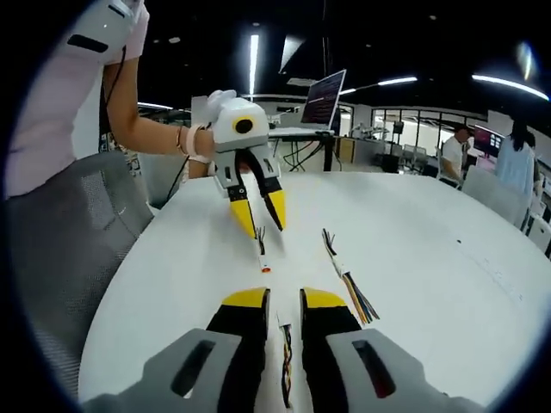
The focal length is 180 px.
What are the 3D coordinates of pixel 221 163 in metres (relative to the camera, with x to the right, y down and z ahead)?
(-0.083, -0.064, 0.237)

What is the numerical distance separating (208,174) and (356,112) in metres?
6.531

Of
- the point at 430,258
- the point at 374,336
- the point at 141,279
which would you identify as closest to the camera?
the point at 374,336

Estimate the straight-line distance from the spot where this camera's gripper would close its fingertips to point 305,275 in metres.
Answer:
0.076

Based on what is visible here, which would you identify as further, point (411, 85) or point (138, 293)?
point (411, 85)

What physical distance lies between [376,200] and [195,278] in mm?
426

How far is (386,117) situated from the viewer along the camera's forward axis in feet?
17.191

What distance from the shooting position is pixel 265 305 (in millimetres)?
90

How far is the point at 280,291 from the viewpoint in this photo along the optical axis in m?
0.178

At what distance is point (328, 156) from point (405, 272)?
0.678 metres

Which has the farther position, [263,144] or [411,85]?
[411,85]

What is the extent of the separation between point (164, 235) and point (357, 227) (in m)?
0.332

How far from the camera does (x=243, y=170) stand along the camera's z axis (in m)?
0.278

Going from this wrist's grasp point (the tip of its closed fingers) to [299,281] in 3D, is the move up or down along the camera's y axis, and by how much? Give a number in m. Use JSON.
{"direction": "down", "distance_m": 0.024}

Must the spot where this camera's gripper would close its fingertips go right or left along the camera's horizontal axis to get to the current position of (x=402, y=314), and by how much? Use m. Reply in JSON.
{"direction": "right", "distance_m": 0.113}

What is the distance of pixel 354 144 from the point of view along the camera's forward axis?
4564 mm

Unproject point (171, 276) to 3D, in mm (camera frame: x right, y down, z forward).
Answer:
(-134, 81, 182)

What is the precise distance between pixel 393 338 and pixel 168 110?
746.5 centimetres

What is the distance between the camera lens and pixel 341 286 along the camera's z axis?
7.16 inches

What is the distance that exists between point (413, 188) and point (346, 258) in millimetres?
533

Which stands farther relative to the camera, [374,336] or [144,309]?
[144,309]

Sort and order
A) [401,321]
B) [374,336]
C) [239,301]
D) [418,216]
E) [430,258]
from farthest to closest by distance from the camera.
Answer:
[418,216], [430,258], [401,321], [239,301], [374,336]

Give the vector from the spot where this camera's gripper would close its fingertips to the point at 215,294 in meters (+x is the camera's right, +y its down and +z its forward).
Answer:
(-0.081, 0.034, 0.040)

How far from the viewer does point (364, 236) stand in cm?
27.3

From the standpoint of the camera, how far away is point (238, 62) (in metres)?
3.313

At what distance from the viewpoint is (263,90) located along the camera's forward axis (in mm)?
5454

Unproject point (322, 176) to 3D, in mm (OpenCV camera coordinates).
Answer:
(136, -112, 597)
